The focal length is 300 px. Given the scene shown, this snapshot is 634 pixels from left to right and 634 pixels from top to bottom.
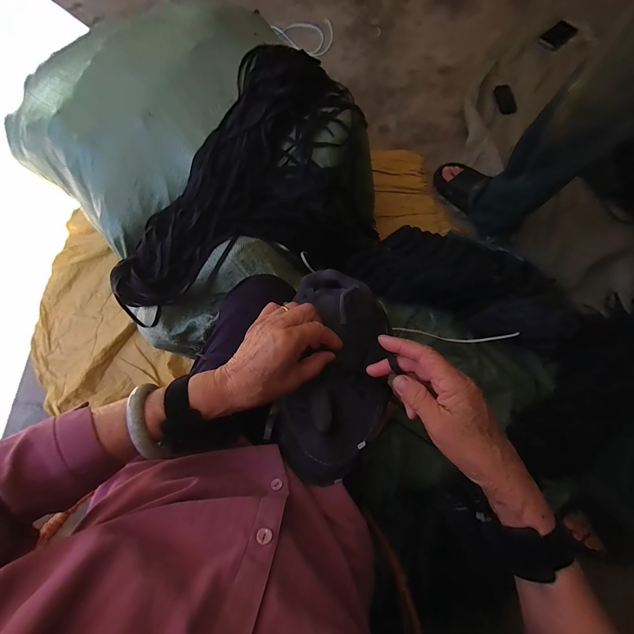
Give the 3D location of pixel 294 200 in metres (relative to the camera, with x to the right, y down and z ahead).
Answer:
(-0.047, -0.247, 0.636)

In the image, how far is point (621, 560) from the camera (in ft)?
2.12

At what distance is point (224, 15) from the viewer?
663 mm

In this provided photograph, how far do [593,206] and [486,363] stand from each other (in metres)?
0.62

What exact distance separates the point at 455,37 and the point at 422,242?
39.47 inches

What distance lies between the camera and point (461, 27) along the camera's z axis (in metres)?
1.17

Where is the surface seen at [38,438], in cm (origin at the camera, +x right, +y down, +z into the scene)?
(-23.7, 10.3, 25.5)

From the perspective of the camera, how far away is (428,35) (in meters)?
1.17

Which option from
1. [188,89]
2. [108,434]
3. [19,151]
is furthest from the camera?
[19,151]

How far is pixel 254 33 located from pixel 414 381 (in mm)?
808

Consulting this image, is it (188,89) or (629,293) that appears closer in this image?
(188,89)

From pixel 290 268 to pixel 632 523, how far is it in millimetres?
890

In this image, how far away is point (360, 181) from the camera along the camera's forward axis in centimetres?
72.8

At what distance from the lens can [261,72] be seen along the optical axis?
58.3 centimetres

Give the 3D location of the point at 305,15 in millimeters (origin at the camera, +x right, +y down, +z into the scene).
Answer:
(-47, -1205, 1202)

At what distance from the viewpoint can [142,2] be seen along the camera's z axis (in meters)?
1.28

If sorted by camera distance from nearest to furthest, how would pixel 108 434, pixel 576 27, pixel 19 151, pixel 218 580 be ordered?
1. pixel 218 580
2. pixel 108 434
3. pixel 19 151
4. pixel 576 27

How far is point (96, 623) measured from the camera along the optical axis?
17.3 centimetres

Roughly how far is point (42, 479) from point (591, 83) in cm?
90.3

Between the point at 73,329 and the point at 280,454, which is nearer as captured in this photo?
the point at 280,454

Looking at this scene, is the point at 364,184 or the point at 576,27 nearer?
the point at 364,184

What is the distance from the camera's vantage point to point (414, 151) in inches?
38.90

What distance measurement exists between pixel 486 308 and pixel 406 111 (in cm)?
75.4
